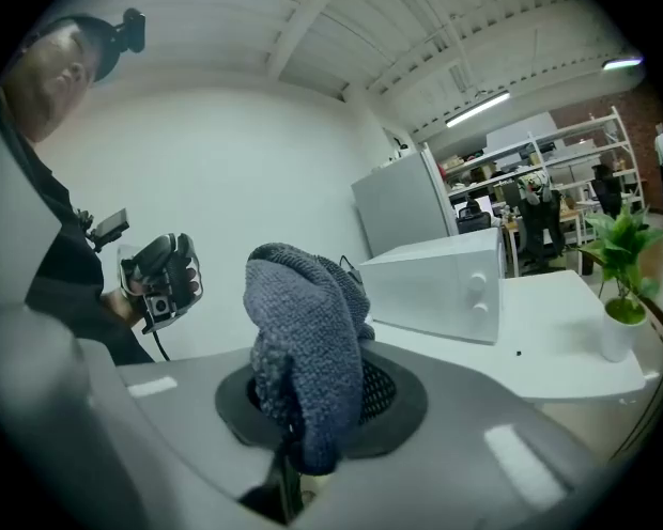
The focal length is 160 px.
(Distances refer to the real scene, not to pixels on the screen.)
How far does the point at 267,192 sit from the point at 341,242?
0.57m

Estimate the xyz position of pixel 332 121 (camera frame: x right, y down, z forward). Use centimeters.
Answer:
(1.0, -137.6, 123.2)

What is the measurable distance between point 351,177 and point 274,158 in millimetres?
661

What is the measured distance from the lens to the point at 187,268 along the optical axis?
20.0cm

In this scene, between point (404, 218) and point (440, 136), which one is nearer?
point (404, 218)

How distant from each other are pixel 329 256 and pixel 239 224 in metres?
0.57

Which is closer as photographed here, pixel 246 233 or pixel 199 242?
pixel 199 242

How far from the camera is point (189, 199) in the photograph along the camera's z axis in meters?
0.59

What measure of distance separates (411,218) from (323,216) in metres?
0.55

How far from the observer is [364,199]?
1022mm

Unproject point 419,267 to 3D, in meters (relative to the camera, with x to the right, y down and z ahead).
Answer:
(0.249, 0.009, 0.425)

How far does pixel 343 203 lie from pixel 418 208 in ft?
1.79

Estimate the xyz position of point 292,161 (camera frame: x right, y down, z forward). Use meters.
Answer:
(-0.259, -0.687, 0.946)

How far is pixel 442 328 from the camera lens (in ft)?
1.33

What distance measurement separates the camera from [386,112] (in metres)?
1.52

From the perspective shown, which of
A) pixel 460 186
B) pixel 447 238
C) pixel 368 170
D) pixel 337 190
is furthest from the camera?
pixel 460 186

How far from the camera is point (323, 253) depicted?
1012 mm

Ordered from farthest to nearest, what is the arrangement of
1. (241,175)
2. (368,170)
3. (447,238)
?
(368,170) → (241,175) → (447,238)

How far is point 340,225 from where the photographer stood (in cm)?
112.1

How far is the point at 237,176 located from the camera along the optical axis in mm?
736

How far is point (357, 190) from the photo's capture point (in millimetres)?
1031

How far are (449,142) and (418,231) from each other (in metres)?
3.27

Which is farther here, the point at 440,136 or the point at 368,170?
the point at 440,136
